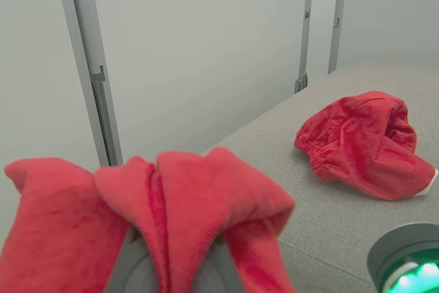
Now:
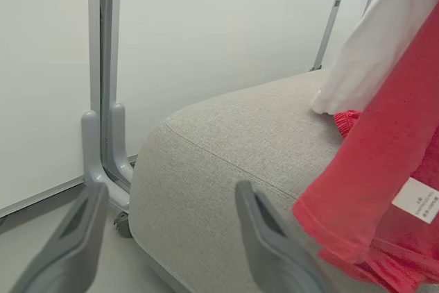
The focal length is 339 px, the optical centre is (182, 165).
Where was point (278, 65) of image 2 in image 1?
[264, 86]
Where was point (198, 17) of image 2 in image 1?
[180, 71]
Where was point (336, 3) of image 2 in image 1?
[306, 15]
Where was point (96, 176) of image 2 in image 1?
hidden
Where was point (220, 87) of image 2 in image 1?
[214, 122]
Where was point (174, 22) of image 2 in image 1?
[159, 82]
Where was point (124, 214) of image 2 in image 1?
hidden
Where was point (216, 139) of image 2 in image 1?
hidden
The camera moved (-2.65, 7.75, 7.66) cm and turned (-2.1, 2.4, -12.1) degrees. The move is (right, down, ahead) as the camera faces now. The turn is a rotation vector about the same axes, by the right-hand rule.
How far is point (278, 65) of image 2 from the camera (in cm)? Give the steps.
Match in image 1: (264, 86)
Lens distortion: small
Corrected for the turn = (264, 86) rotated by (2.1, -2.4, 12.1) degrees = (266, 91)
Disparity in y = 91 − 65 = 26 px
Pixels from centre = 91 − 165 = -74 px
Depth = (focal length × move down − pixels from centre × move ahead) / disparity = (339 × 7.75 − (-74) × 7.66) / 26 = (2627.25 − (-566.84)) / 26 = 3194.09 / 26 = 122.8 cm
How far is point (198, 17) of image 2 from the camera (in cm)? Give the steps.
Match in image 1: (180, 71)
Lens distortion: small
Corrected for the turn = (180, 71) rotated by (2.1, -2.4, 12.1) degrees = (187, 58)
Disparity in y = 58 − 17 = 41 px
Pixels from centre = 58 − 165 = -107 px
Depth = (focal length × move down − pixels from centre × move ahead) / disparity = (339 × 7.75 − (-107) × 7.66) / 41 = (2627.25 − (-819.62)) / 41 = 3446.87 / 41 = 84.1 cm
